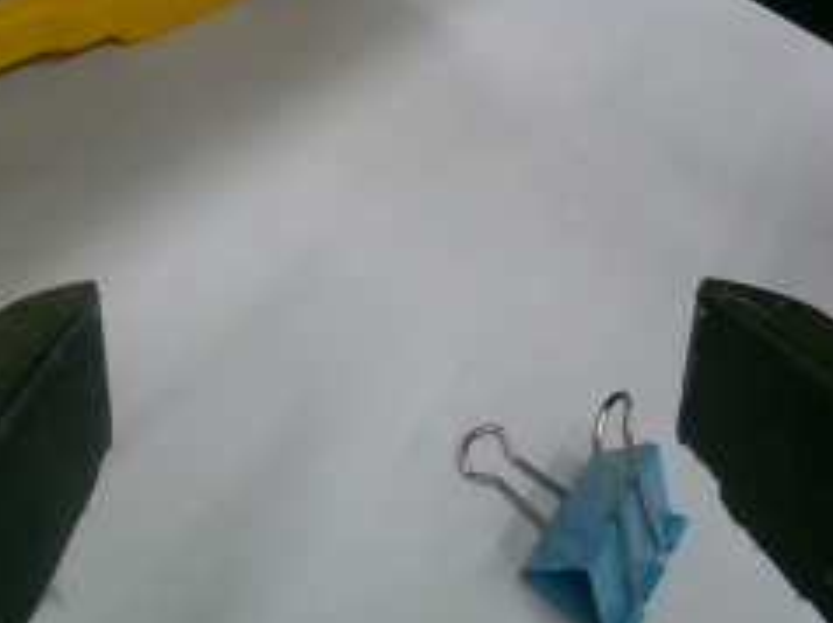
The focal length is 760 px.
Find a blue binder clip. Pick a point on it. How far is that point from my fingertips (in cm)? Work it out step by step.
Where the fingertips would meet: at (387, 327), depth ≈ 11.4 cm
Blue binder clip: at (614, 533), depth ≈ 17.2 cm
Forward = object depth - fingertip depth = 17.2 - 11.4 = 5.8 cm
Right of the fingertips ≈ 5.7 cm
Down from the fingertips ≈ 5.1 cm
Distance = √(forward² + right² + down²) = √(5.8² + 5.7² + 5.1²) = 9.6 cm
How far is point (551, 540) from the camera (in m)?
0.177
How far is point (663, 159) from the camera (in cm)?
29.4
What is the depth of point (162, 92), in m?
0.243
